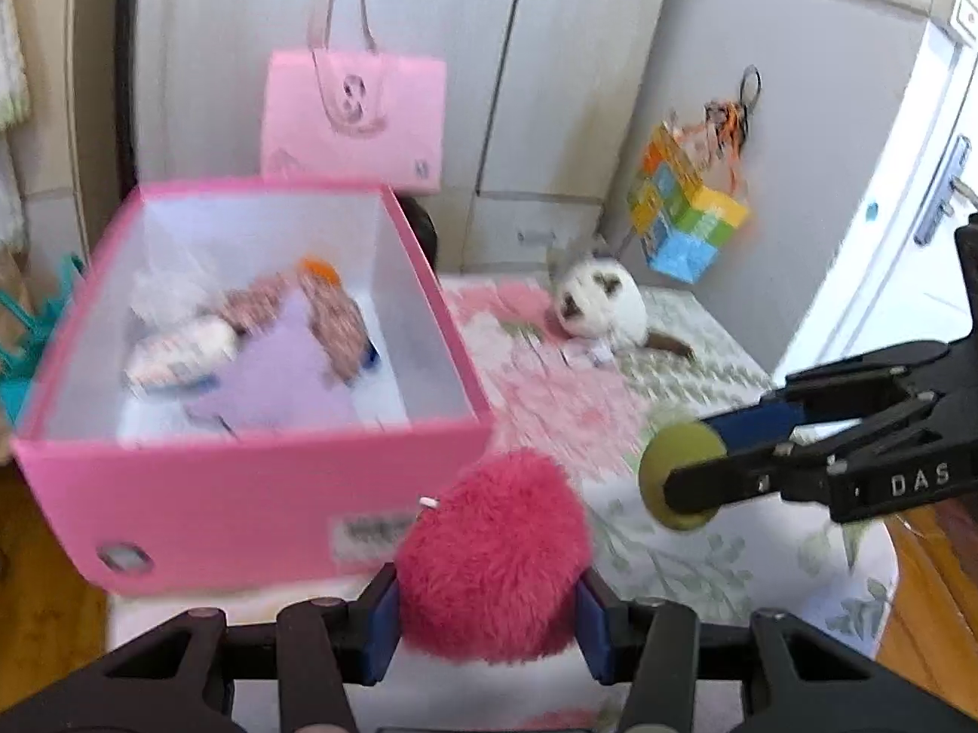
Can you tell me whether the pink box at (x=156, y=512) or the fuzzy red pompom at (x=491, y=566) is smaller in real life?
the fuzzy red pompom
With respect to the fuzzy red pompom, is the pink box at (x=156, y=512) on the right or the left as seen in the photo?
left
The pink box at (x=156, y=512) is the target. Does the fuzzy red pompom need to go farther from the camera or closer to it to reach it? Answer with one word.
farther
